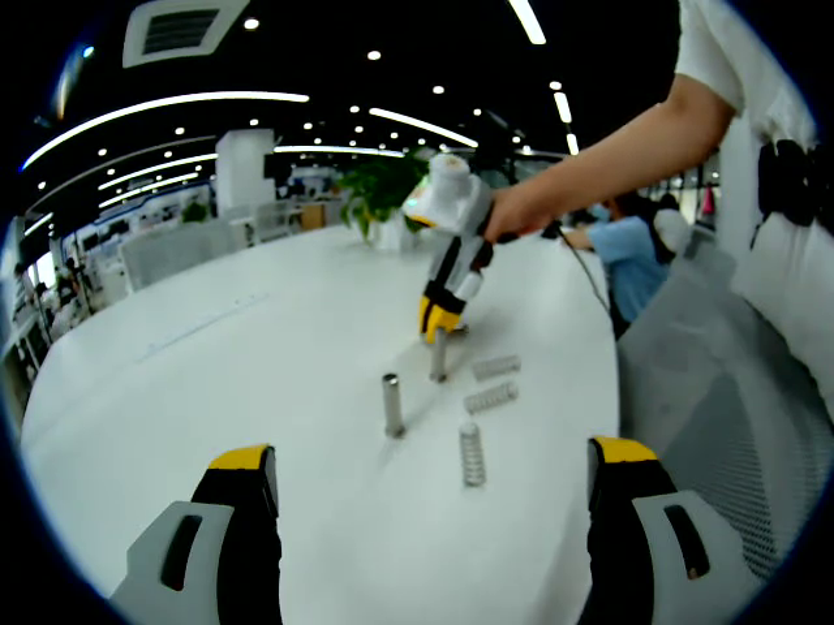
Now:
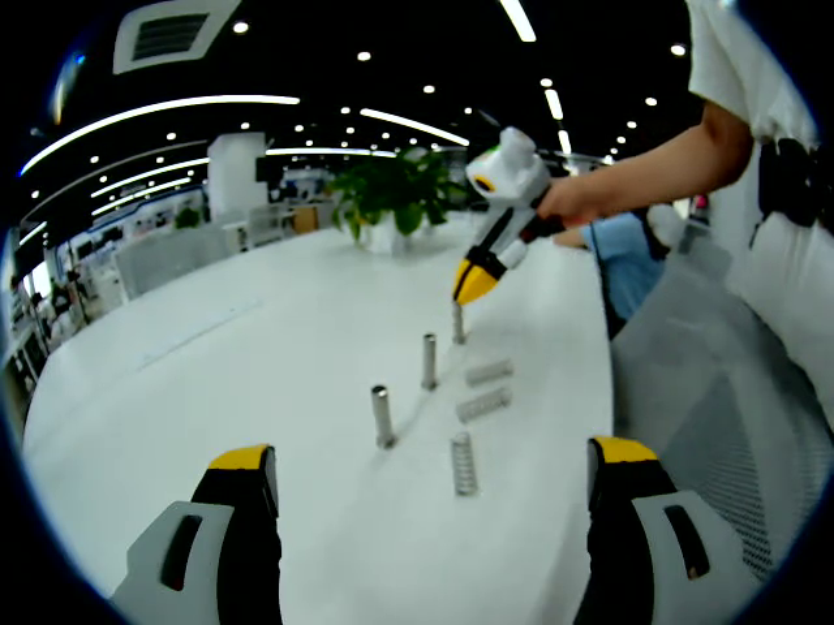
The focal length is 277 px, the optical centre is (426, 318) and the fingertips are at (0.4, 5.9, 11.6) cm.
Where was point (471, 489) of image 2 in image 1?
[479, 481]
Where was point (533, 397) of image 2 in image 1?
[539, 392]
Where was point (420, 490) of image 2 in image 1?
[427, 481]
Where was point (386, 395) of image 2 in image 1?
[397, 383]
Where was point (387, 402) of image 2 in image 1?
[398, 391]
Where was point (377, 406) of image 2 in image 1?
[387, 395]
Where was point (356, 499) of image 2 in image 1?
[362, 490]
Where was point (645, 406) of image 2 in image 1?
[649, 406]
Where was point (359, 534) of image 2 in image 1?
[364, 526]
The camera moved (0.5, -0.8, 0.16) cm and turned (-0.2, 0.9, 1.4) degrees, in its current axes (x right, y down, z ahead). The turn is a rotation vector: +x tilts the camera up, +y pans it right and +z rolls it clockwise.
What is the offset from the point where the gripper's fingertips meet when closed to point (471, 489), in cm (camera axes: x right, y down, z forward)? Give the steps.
In image 1: (479, 481)
Lens distortion: too large to triangulate
Depth by eye ≈ 17.0 cm
Right of the camera ≈ 3.2 cm
Down from the camera ≈ 12.4 cm
Offset = (right, down, depth) − fingertips = (3.2, 12.4, 17.0) − (0.4, 5.9, 11.6) = (2.8, 6.5, 5.4) cm
Between the fingers? no
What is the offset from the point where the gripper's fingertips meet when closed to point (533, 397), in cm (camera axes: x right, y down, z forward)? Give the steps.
In image 1: (539, 392)
Lens distortion: small
Corrected for the turn = (539, 392) rotated by (0.2, -0.9, -1.4) degrees = (536, 388)
Disparity in y = 388 − 397 = -9 px, too small to triangulate
Depth by eye ≈ 25.4 cm
Right of the camera ≈ 10.7 cm
Down from the camera ≈ 7.9 cm
Offset = (right, down, depth) − fingertips = (10.7, 7.9, 25.4) − (0.4, 5.9, 11.6) = (10.3, 2.0, 13.8) cm
Between the fingers? no
